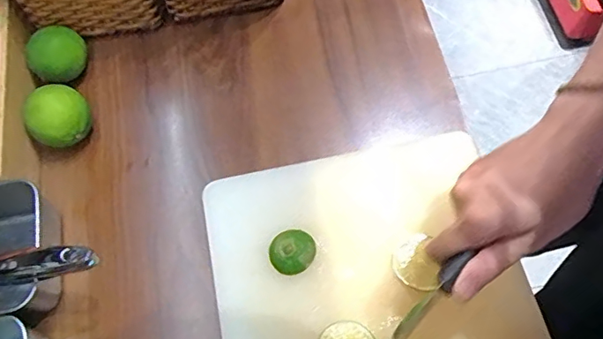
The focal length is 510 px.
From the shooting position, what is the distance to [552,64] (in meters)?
1.381

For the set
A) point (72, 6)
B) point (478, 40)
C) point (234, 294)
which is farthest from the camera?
point (478, 40)

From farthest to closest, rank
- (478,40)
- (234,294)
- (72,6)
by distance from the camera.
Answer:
(478,40) > (72,6) > (234,294)

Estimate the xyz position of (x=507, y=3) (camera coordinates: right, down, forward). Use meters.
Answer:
(0.590, -0.474, 1.451)

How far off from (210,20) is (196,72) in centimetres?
6.1

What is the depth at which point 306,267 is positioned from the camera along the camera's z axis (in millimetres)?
415

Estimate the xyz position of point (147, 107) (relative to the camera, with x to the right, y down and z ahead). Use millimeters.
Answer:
(-148, -60, 487)

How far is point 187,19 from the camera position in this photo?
51.9 cm

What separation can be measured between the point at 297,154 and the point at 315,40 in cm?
13.1

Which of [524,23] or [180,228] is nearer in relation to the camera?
[180,228]

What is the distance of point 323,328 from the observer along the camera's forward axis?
39.5cm

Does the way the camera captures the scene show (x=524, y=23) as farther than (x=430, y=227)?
Yes

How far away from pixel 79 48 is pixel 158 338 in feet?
0.896

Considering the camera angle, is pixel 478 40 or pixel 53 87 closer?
pixel 53 87

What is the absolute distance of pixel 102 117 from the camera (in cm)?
47.8

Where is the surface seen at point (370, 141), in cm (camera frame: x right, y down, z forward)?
(6.2, -2.5, 45.3)

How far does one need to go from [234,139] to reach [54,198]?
0.167 m

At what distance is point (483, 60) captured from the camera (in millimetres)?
1391

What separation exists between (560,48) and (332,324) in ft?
4.239

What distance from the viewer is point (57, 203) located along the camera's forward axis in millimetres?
444

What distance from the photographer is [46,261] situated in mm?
353

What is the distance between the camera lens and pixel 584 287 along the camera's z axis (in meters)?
0.439

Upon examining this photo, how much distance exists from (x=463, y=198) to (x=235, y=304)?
0.200 metres
